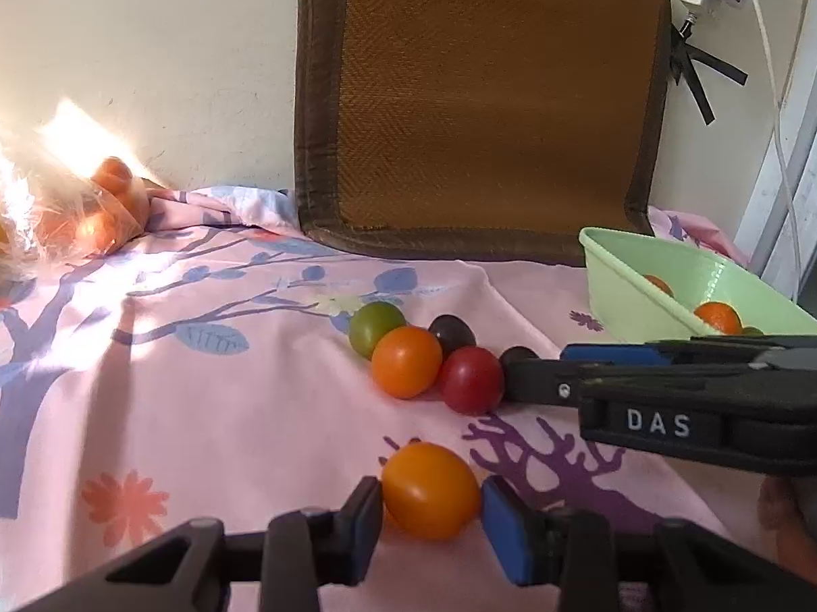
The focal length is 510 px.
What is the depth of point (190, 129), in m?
0.35
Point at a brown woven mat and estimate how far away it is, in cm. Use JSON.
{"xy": [481, 84], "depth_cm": 39.9}
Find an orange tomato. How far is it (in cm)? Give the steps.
Position in the image: (430, 501)
Opposite edges: (389, 457), (466, 527)
Apparent size = √((466 - 389)² + (527 - 457)²) = 104 px
Physical size ≈ 3.1 cm
Distance from the camera = focal length · physical size / apparent size = 510 · 3.1 / 104 = 15.2 cm
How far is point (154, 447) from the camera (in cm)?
16.9
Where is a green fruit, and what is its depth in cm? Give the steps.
Position in the image: (377, 326)
Opposite edges: (352, 345), (394, 305)
Apparent size = √((394 - 352)² + (345 - 305)²) = 58 px
Physical size ≈ 2.8 cm
Distance from the camera = focal length · physical size / apparent size = 510 · 2.8 / 58 = 24.6 cm
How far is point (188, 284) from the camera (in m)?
0.28
